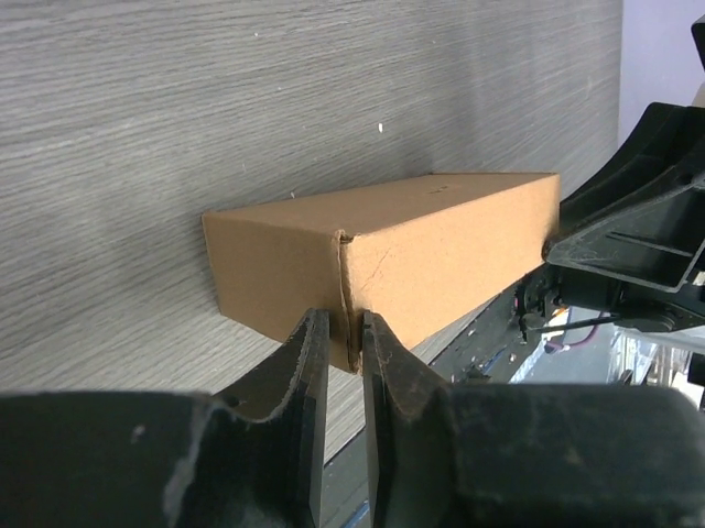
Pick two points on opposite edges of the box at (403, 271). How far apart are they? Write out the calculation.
Real span: about 17.7 cm
Edge pixels: (220, 302), (541, 248)
Span in pixels = sqrt((541 - 220)^2 + (302 - 248)^2) = 326 px
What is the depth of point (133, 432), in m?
0.032
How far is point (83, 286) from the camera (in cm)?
16.7
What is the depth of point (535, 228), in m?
0.239
